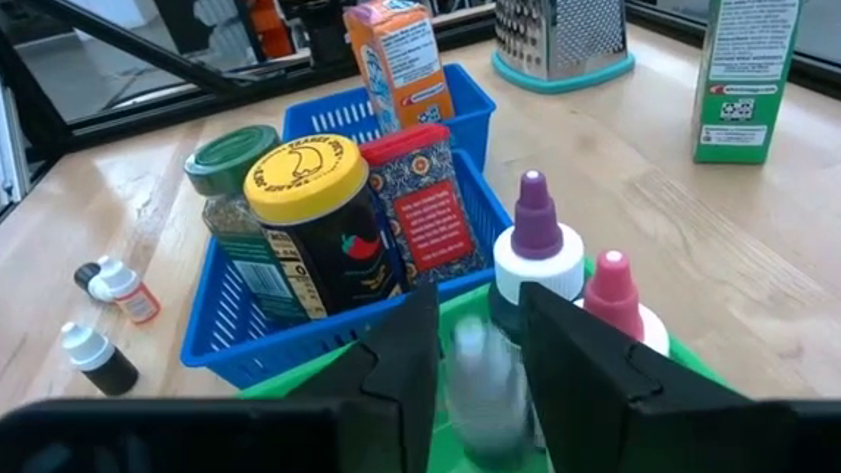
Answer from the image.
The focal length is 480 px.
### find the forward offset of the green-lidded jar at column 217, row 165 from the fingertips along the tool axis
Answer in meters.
0.107 meters

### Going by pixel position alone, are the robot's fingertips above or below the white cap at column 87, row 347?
above

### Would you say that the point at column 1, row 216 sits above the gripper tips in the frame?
yes

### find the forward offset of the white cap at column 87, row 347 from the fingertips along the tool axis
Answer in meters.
0.104 meters

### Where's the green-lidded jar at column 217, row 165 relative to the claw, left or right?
left

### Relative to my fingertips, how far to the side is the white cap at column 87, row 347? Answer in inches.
7.3 inches to the left

